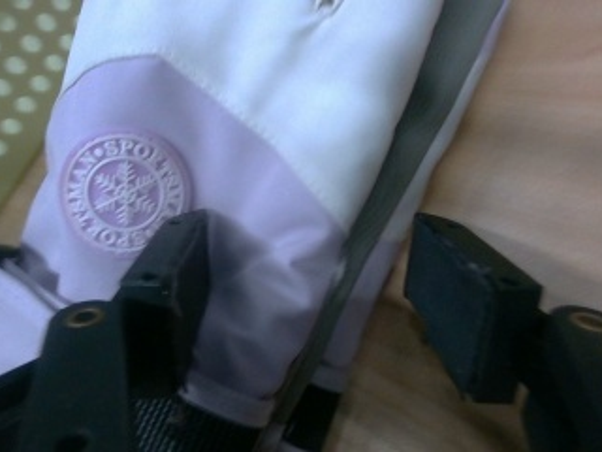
I'm checking: pixel (x=12, y=108) further than 310 mm from the camera? No
How far does the camera sit from pixel (x=529, y=347)? Report lengths in mm. Reply in plain English. Approximately 71 mm.
depth from camera for pixel (x=68, y=149)
Report lengths in mm. Reply in plain English. Roughly 102 mm from the viewpoint.
Please determine how far apart pixel (x=12, y=108) and pixel (x=322, y=221) are. Report lengths in mm. Reply in plain English. I'd say 220 mm.
